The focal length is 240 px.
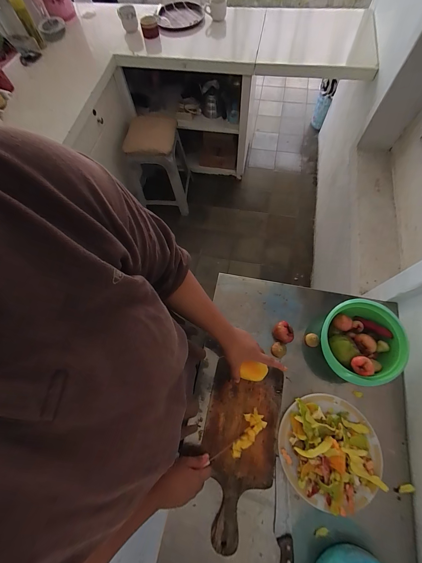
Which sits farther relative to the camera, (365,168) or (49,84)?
(49,84)

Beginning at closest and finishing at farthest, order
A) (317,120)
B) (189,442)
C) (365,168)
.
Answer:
(189,442)
(365,168)
(317,120)

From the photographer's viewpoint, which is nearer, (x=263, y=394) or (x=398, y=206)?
(x=263, y=394)

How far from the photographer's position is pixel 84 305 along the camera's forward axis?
7.69 inches

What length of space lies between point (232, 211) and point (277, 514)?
158.3cm

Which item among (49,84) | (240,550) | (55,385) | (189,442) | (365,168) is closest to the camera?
(55,385)

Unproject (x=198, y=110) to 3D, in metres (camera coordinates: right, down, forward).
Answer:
(-0.078, -1.050, 1.484)

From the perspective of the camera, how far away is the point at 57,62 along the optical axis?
121.8 centimetres

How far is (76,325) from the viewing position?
19.0cm

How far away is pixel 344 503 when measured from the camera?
0.505 metres

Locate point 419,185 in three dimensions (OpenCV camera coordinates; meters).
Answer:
(0.739, -0.341, 0.859)

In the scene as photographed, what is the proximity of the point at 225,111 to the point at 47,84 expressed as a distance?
3.057 feet

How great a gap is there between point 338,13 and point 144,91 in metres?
1.105

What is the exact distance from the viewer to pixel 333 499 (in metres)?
0.501

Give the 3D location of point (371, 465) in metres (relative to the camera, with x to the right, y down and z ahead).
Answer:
(0.344, 0.394, 0.520)

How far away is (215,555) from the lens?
0.494 meters

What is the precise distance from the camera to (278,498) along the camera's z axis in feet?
1.711

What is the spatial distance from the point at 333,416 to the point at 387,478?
0.153m

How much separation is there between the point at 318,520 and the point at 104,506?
579 mm

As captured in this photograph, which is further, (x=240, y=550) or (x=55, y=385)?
(x=240, y=550)

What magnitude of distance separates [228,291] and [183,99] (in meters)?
1.396

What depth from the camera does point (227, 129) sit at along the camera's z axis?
1492 mm

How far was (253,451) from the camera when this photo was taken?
1.791 ft
